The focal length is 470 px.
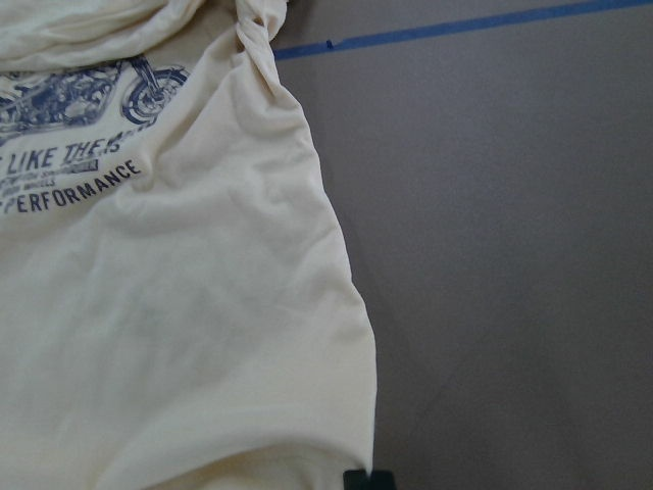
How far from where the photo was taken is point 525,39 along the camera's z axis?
0.983ft

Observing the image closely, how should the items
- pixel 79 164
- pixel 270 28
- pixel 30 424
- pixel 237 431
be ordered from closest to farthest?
pixel 237 431 < pixel 30 424 < pixel 79 164 < pixel 270 28

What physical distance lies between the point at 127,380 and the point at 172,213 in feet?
0.302

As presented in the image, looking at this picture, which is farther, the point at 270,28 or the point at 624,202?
the point at 270,28

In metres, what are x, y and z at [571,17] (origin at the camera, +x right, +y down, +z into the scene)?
(0.157, -0.145, 0.303)

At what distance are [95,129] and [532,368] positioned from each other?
0.971 feet

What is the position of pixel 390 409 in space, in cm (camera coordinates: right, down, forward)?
(2.9, 7.7, 21.8)

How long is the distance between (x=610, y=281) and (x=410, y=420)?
0.119m

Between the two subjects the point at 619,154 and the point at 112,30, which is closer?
the point at 619,154

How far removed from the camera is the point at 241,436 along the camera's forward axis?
0.207 metres

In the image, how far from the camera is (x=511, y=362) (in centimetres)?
22.0

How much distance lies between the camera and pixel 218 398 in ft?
0.731

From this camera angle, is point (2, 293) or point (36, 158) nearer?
point (2, 293)

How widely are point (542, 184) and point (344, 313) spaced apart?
0.130 m

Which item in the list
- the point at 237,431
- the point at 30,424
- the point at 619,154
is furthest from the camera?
the point at 619,154

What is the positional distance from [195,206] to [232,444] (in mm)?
130

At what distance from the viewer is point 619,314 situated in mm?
223

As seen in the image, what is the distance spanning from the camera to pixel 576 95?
10.92 inches

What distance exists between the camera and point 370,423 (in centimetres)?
20.1

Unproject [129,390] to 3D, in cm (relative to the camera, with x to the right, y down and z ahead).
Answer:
(-9.8, 7.2, 23.2)

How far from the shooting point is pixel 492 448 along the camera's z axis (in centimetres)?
20.6

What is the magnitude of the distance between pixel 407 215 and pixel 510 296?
67 mm

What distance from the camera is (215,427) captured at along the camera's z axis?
0.696 ft
